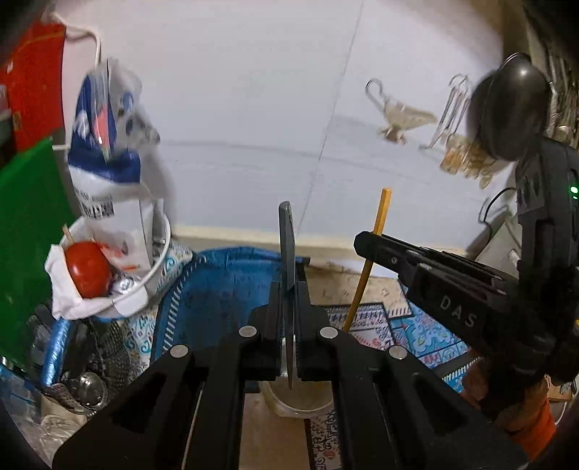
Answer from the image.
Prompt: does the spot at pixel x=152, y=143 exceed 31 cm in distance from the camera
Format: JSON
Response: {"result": false}

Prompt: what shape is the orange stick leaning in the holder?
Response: long, thin and straight

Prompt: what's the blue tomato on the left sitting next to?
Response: the tomato is red, not blue, and it's next to a white plastic bag

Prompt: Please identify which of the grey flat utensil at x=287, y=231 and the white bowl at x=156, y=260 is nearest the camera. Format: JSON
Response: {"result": "grey flat utensil"}

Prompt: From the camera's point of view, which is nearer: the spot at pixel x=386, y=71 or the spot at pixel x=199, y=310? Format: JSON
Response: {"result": "spot at pixel x=386, y=71"}

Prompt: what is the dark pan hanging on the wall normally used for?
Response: cooking or frying food

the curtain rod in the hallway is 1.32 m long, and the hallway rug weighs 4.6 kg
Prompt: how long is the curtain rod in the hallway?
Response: 1.32 m

